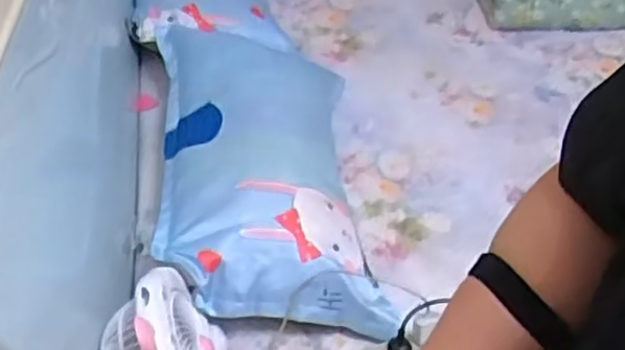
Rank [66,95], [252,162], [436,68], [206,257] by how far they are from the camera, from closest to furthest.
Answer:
[206,257] → [252,162] → [66,95] → [436,68]

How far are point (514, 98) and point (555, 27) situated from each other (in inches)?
13.31

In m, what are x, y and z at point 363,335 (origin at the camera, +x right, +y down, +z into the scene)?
(0.083, 0.263, 1.173)

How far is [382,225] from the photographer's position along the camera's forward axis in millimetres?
1342

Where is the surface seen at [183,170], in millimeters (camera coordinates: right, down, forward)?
(-231, -7, 1284)

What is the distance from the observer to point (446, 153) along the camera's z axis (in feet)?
4.87

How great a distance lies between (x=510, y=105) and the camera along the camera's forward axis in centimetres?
159.5

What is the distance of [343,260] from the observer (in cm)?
115.4

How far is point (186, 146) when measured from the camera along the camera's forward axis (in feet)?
4.40

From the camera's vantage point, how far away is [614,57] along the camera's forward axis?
71.08 inches

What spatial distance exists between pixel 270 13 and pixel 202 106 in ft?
2.05

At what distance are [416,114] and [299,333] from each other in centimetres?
63.2

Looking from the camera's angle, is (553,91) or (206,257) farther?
(553,91)

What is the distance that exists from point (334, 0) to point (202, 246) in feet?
3.58

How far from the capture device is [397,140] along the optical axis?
1.54 metres

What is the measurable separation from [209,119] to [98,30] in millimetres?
418

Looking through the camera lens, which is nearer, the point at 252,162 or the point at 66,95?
the point at 252,162

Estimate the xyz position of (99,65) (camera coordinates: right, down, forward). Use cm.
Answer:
(-46.5, -24.0, 157.0)

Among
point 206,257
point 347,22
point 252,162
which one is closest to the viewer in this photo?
point 206,257

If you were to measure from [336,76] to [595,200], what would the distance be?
4.313 ft

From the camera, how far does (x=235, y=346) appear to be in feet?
3.75

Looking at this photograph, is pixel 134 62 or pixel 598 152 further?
pixel 134 62

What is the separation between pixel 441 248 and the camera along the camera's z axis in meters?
1.32
